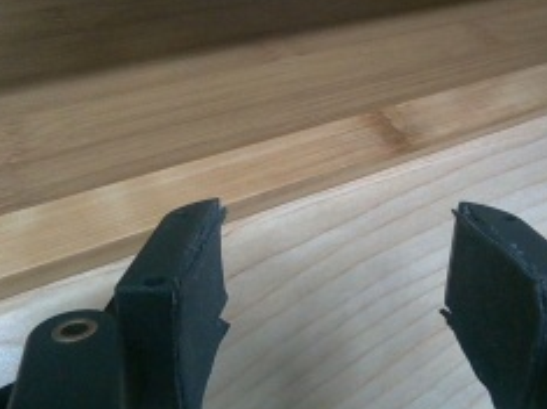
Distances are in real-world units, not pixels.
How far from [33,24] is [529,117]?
0.669ft

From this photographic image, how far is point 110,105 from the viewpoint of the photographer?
0.181 metres

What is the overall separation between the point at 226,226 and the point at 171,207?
1.9 centimetres

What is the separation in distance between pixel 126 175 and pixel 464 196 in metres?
0.117

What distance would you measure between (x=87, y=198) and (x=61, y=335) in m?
0.083

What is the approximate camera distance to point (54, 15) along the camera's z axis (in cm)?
21.0

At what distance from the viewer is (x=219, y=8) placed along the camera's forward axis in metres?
0.228

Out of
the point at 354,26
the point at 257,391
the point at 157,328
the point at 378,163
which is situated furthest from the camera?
the point at 354,26

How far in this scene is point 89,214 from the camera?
145 millimetres

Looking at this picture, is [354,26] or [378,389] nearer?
[378,389]

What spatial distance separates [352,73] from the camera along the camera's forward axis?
21.0 centimetres

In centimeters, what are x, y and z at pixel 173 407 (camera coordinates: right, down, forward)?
(-1.6, 3.2, 7.8)

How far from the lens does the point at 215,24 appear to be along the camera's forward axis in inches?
8.65

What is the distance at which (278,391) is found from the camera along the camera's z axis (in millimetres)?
129

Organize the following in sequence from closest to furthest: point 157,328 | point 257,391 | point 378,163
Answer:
1. point 157,328
2. point 257,391
3. point 378,163

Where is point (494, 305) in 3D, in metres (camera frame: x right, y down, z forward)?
(0.038, 0.017, 0.084)

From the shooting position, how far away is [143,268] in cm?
7.9

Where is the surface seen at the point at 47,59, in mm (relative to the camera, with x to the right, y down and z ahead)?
(-84, -54, 192)

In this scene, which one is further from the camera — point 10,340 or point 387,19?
point 387,19

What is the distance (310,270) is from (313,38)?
11.6 cm

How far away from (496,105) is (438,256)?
7.7cm

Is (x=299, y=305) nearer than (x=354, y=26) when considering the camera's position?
Yes

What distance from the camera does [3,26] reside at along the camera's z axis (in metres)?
0.201
